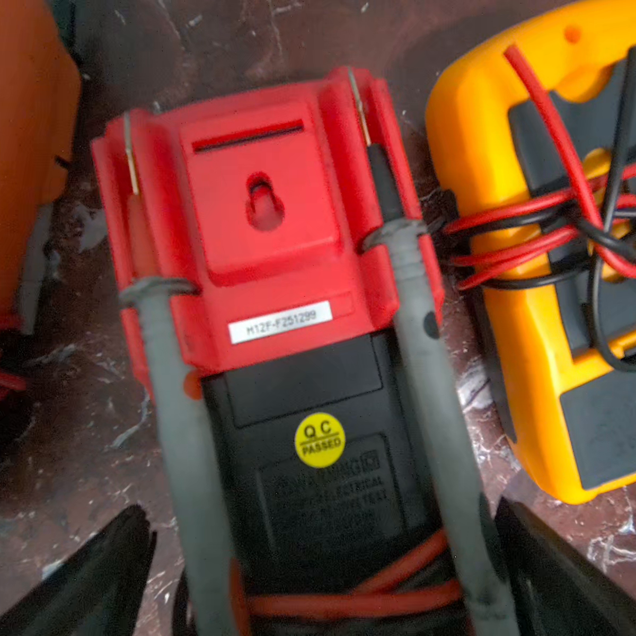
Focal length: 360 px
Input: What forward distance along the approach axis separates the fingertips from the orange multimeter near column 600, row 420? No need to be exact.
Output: 2 cm.
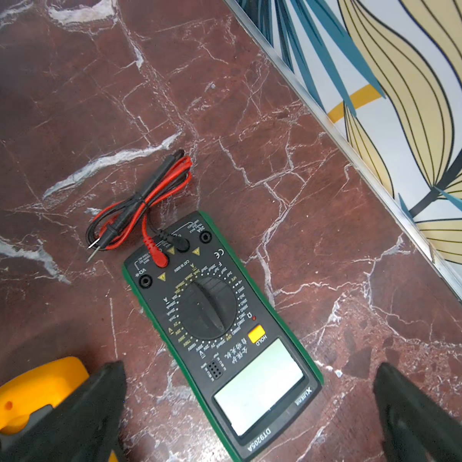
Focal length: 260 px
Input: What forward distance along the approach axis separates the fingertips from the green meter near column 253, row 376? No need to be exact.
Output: 7 cm.
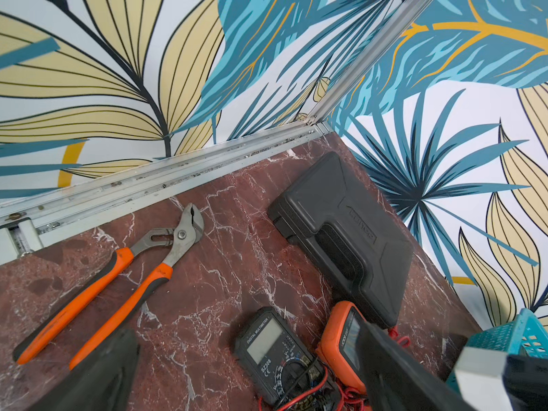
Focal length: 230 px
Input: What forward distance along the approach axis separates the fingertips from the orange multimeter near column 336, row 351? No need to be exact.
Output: 11 cm.
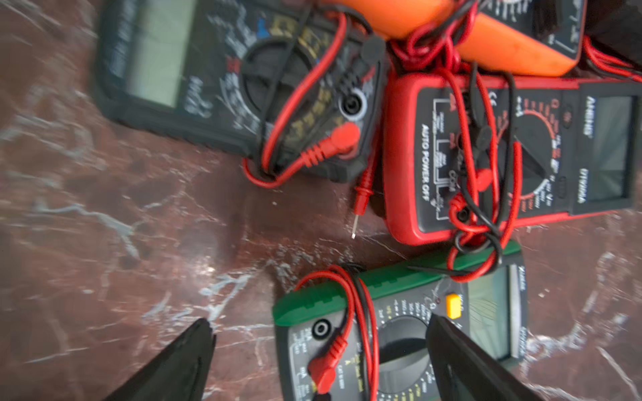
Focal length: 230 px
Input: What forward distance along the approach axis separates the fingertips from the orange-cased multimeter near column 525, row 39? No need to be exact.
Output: 9 cm.
